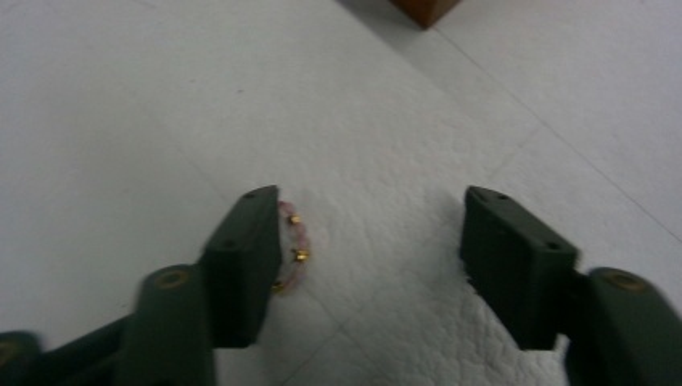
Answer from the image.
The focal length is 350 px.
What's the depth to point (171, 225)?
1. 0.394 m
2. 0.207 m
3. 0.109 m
3. 0.109 m
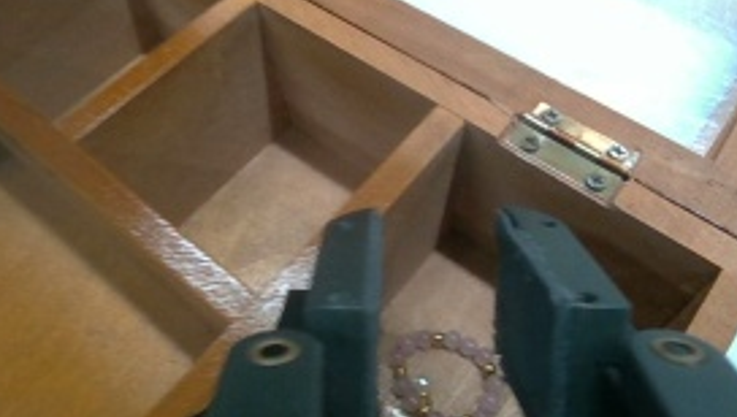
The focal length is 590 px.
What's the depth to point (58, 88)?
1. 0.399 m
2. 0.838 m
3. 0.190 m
3. 0.190 m
